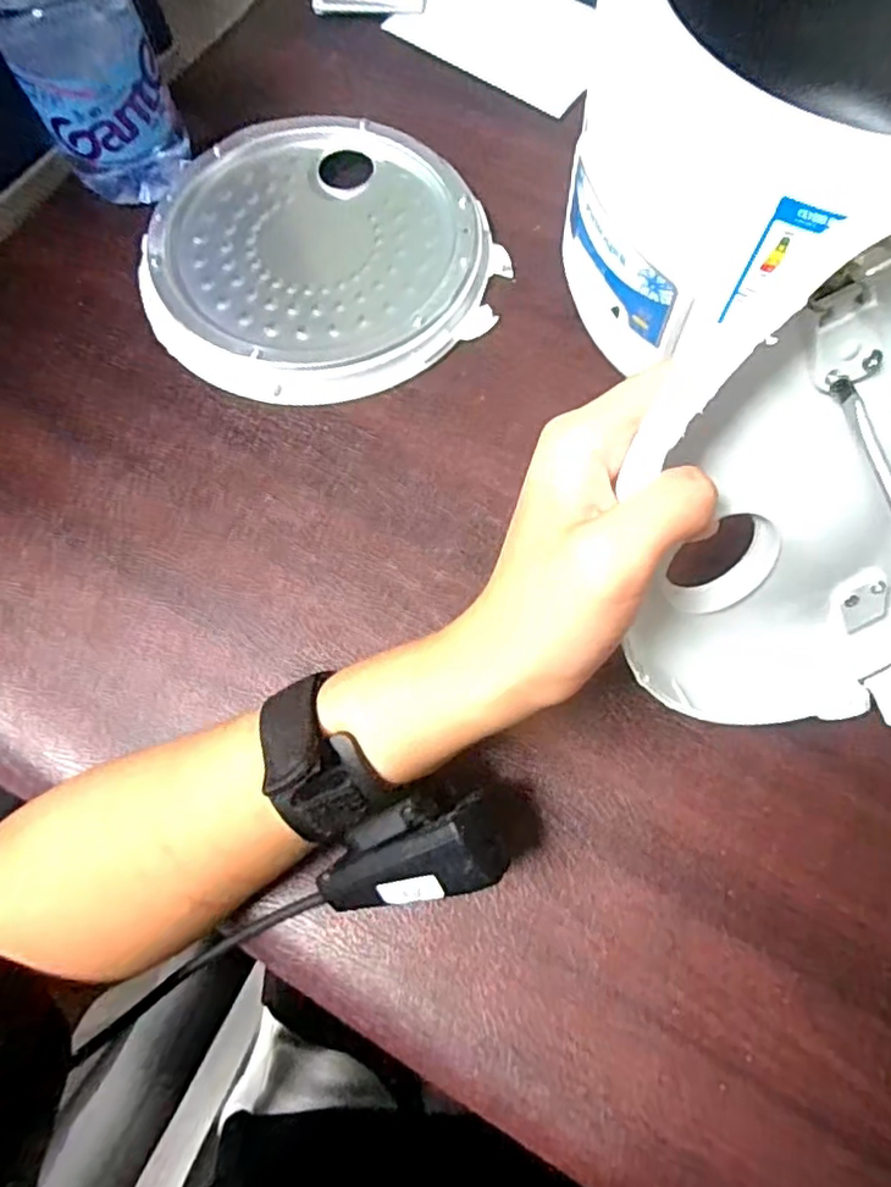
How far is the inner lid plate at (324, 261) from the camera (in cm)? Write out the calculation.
Edge pixels: (138, 266), (513, 266)
True size ≈ 22.0 cm
Size in the image = 513 - 138 = 375 px
Focal length ≈ 730 px
Depth = focal length × true size / size in the image = 730 × 22.0 / 375 = 42.8 cm
